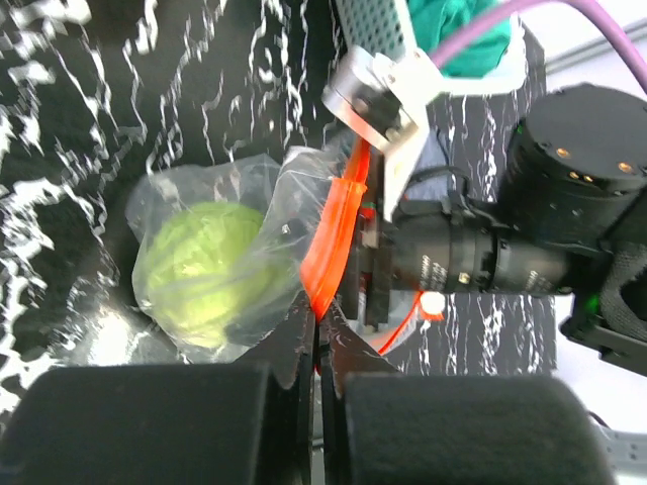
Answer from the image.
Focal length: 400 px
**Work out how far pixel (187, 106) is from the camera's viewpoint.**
approximately 32.0 centimetres

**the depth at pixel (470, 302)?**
approximately 58.3 centimetres

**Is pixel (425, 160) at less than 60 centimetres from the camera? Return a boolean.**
true

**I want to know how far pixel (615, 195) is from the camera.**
approximately 15.8 centimetres

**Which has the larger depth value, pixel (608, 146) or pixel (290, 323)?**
pixel (608, 146)

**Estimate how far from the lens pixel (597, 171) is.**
approximately 15.3 centimetres

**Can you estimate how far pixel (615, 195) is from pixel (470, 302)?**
approximately 44.8 centimetres

